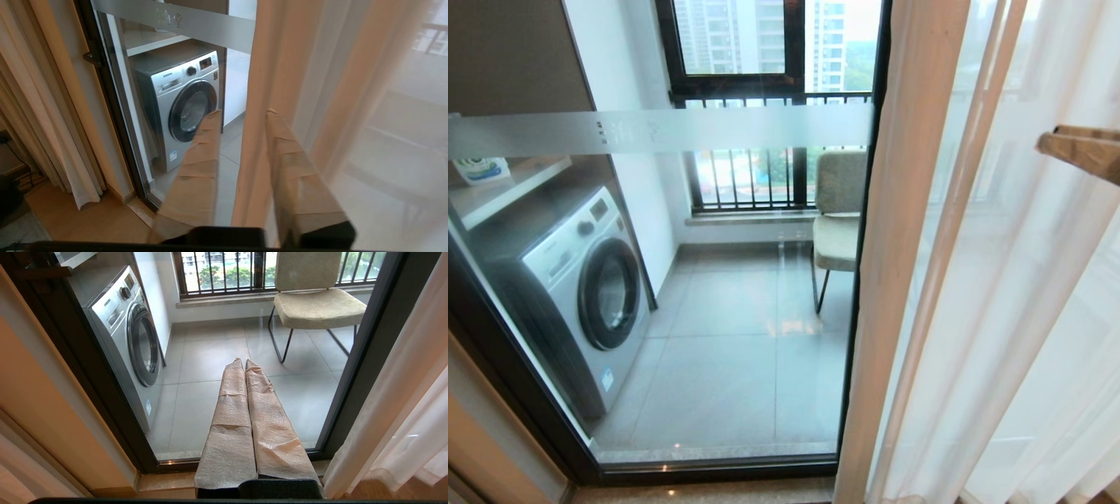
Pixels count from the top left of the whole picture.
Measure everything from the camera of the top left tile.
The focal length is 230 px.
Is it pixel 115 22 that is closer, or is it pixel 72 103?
pixel 115 22

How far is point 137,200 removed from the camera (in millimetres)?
1366

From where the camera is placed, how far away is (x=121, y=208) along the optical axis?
136.4 cm

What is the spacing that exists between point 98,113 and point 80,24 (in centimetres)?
35.8

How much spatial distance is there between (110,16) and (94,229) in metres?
1.135

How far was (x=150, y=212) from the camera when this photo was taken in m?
1.314

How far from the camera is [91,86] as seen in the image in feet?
2.917

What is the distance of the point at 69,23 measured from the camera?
75.0 cm

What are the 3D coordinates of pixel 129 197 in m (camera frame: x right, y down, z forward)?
(-0.567, 0.413, 1.336)

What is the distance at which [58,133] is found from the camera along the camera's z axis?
1.041 metres

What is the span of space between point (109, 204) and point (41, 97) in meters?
0.750

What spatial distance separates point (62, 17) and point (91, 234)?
1097 mm

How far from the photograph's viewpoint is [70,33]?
764 millimetres

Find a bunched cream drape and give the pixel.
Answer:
(46, 115)

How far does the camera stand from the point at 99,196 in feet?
4.640

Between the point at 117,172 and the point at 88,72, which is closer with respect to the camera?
the point at 88,72

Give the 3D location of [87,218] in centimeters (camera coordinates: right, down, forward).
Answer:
(-80.6, 52.6, 131.3)

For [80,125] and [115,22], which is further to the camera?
[80,125]

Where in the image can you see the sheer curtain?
(335, 105)
